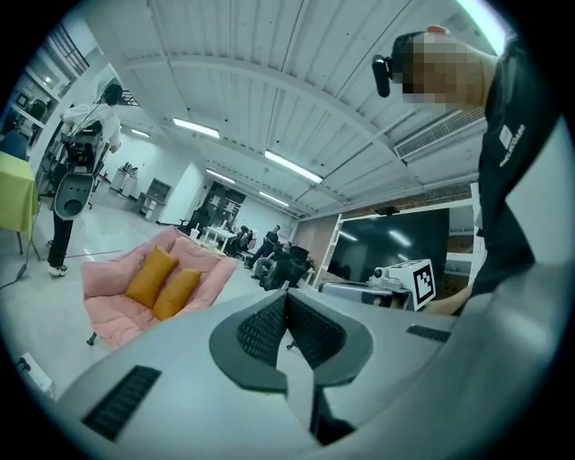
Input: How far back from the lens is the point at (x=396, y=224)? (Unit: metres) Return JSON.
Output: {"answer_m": 1.10}
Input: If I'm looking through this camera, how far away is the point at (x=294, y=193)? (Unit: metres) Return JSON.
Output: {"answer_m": 4.56}
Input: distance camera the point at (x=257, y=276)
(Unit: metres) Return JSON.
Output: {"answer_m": 3.18}
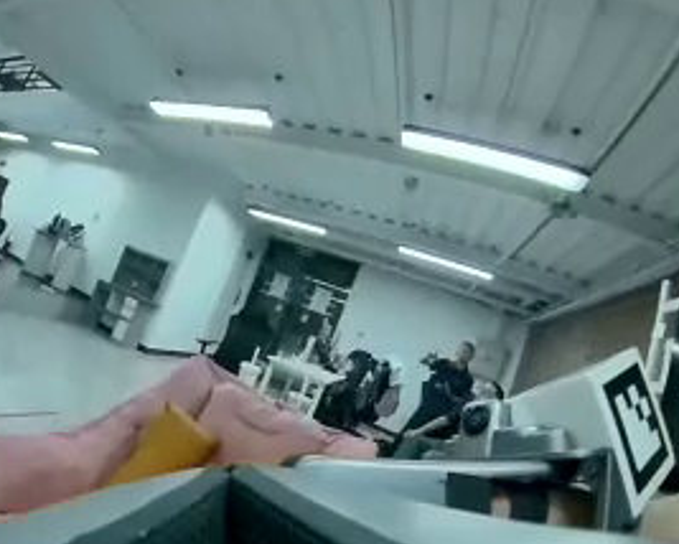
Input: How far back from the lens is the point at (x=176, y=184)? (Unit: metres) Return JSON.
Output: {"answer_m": 4.58}
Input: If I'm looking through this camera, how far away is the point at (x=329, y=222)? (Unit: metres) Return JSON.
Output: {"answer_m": 4.90}
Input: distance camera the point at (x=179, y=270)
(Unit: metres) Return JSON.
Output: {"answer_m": 4.41}
